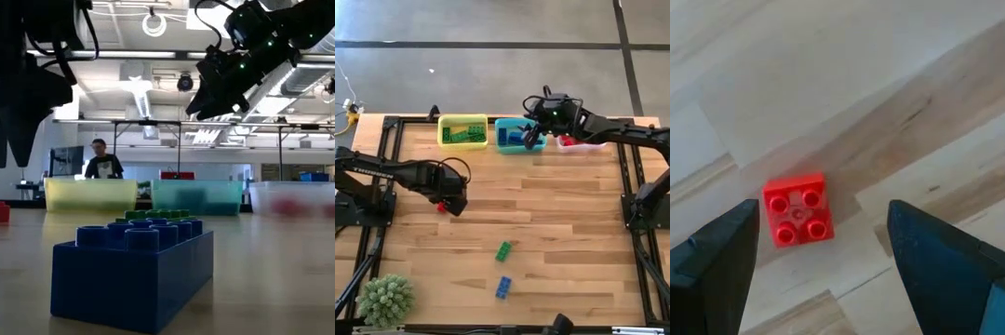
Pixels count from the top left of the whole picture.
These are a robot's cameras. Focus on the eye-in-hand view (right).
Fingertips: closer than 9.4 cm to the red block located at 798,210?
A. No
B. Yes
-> B. Yes
